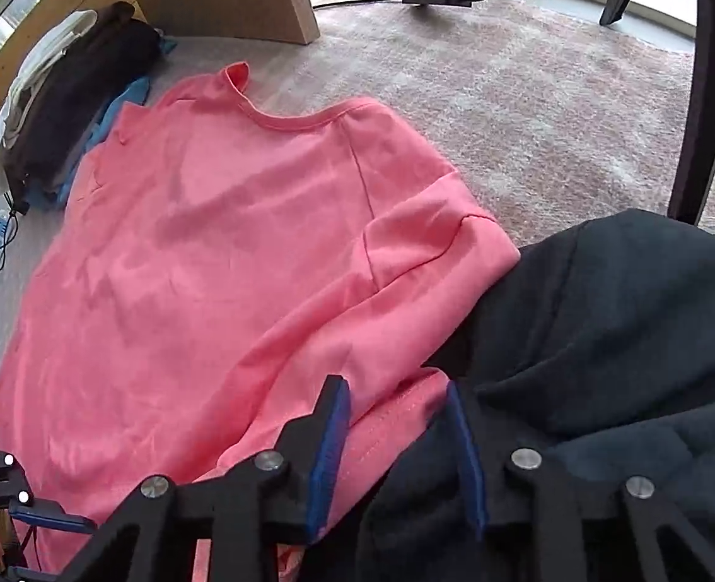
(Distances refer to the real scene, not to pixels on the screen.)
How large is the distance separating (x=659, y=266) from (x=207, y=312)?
0.211m

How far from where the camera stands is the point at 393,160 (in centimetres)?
18.5

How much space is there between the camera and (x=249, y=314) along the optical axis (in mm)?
194

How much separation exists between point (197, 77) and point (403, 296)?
33.7 centimetres

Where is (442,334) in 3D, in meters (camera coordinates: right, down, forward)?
(0.029, 0.015, 0.132)

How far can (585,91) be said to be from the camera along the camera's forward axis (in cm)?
16.9

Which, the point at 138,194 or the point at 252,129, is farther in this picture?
the point at 138,194

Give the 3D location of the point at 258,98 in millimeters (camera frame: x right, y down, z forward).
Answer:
(-84, -156, 284)

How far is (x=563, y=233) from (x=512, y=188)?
5.2 centimetres

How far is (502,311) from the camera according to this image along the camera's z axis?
125 millimetres

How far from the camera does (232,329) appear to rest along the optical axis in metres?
0.195

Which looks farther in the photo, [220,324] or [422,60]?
[422,60]

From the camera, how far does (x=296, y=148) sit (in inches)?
8.73

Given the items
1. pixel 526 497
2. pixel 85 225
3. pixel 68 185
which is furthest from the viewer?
pixel 68 185

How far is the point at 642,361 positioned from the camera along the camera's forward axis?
0.292 feet

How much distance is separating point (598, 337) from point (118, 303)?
29.3 centimetres

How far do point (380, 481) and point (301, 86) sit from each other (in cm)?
26.8

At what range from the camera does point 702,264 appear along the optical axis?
0.085 meters

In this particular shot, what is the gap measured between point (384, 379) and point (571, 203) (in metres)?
0.114

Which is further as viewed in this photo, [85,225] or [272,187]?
[85,225]

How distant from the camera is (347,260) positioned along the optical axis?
175 mm

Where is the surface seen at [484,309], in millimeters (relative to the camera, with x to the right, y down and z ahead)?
(44, 7, 130)

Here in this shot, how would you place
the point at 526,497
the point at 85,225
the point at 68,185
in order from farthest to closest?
the point at 68,185 → the point at 85,225 → the point at 526,497
